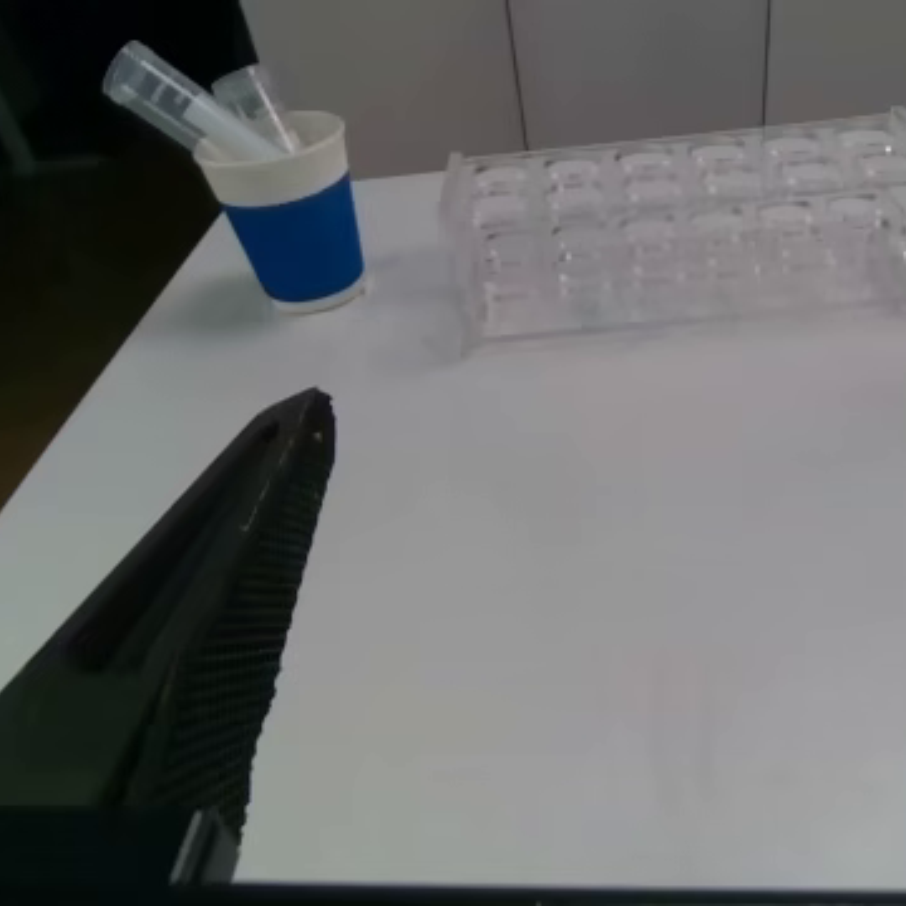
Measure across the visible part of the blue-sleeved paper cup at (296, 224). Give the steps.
Real size ≈ 8.6 cm
Endpoints: (275, 158), (322, 307)
Size in the image = √((322 - 275)² + (307 - 158)²) = 156 px
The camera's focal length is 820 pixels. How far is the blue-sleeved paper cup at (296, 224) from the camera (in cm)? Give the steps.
Distance = focal length · real size / size in the image = 820 · 8.6 / 156 = 45.2 cm
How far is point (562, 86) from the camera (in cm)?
132.5
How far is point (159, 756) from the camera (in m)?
0.069
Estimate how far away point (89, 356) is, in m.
2.014
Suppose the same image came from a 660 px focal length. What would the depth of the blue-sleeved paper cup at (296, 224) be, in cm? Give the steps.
Distance = focal length · real size / size in the image = 660 · 8.6 / 156 = 36.4 cm
